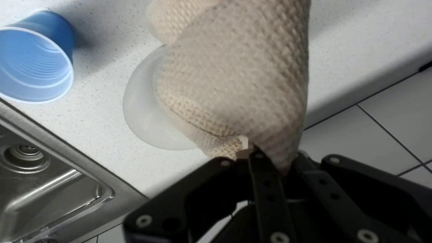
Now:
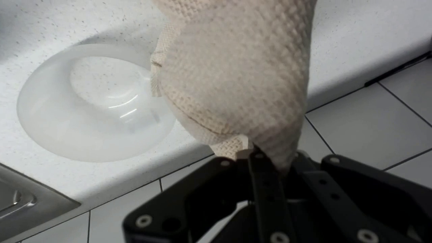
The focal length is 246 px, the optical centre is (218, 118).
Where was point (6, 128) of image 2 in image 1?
[99, 126]
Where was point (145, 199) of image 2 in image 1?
hidden
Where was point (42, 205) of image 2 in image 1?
[118, 199]
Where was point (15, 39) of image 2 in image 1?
[114, 47]
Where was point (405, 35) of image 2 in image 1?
out of view
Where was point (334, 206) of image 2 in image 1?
on the gripper
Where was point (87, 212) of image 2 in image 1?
hidden
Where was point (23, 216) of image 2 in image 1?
[103, 210]
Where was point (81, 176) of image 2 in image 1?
[152, 171]
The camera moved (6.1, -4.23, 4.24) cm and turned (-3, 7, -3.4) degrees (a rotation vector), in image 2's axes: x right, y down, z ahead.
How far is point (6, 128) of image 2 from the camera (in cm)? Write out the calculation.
In image 1: (99, 126)
Lens distortion: small
With the camera's turn undone = (99, 126) rotated by (3, -7, 3.4) degrees = (59, 105)
Shift in x = 59 - 6 = 53 px
Pixels from centre = 59 - 218 = -159 px
Depth = (focal length * move right - pixels from centre * move ahead) / shift = (246 * 6.1 - (-159) * 4.24) / 53 = (1500.6 - (-674.16)) / 53 = 2174.76 / 53 = 41.0 cm
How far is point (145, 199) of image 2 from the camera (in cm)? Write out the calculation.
In image 1: hidden, so can't triangulate
Depth: about 62.1 cm
